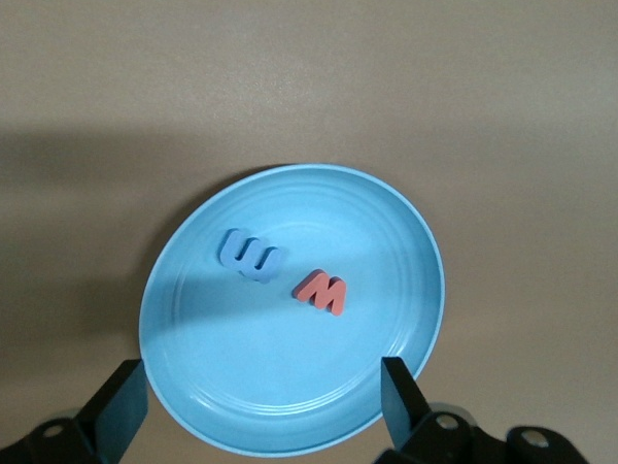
**Is the gripper pointing at the blue plate at (266, 375) tightly enough, meaning within 3 cm?
A: No
B: Yes**
A: No

**Checking: how far is the blue plate at (266, 375) from my camera right now?
A: 42.2 cm
B: 101.7 cm
C: 27.2 cm
D: 65.5 cm**
C: 27.2 cm

